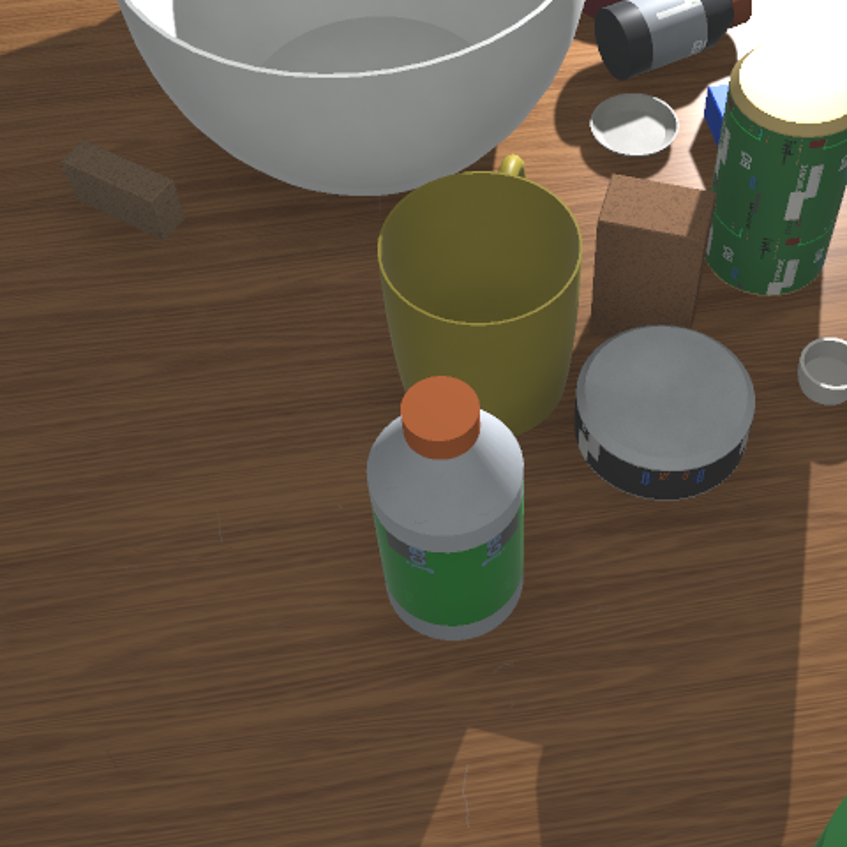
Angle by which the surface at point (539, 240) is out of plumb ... 1 degree
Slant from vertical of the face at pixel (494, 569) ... 0 degrees
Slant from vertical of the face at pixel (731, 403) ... 90 degrees
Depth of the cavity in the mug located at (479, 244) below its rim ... 0.096 meters
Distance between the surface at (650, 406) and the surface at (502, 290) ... 0.113 meters
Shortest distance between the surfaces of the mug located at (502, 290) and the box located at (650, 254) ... 0.013 meters
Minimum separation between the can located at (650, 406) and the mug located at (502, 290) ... 0.007 meters
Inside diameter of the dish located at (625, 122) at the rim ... 0.048 meters
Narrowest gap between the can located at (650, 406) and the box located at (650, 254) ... 0.008 meters
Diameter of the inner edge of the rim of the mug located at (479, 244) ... 0.090 meters
